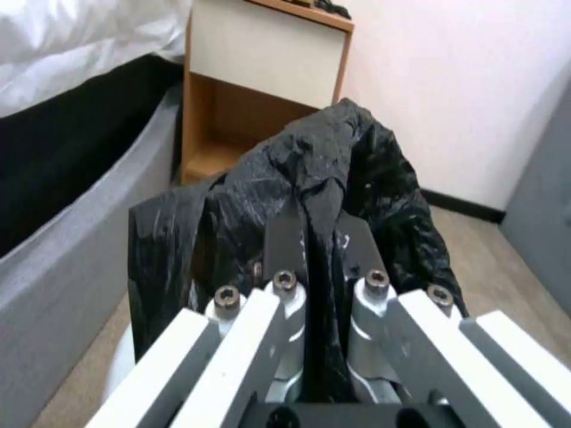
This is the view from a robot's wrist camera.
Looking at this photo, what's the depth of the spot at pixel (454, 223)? 1139 mm.
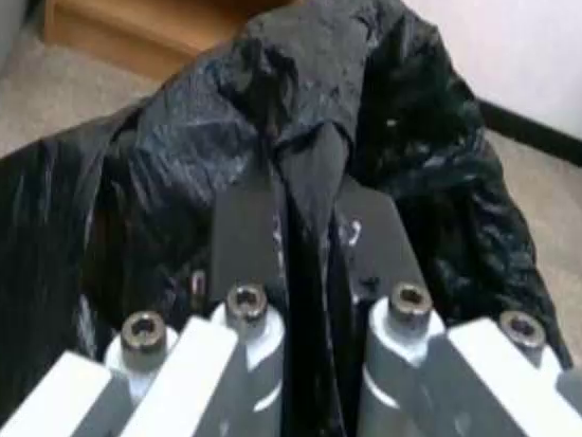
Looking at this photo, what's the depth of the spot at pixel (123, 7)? 851 mm.
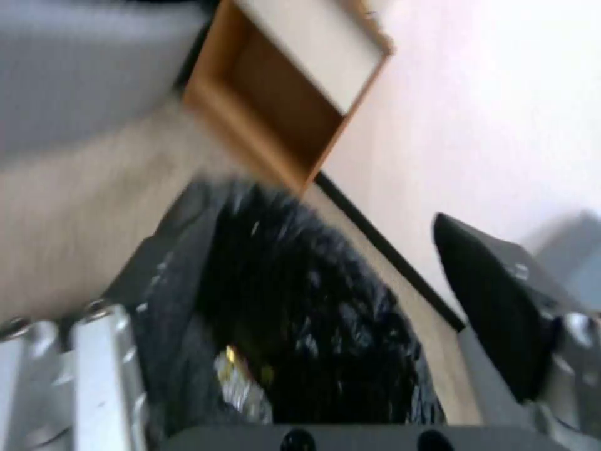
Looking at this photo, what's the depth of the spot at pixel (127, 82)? 595 mm.
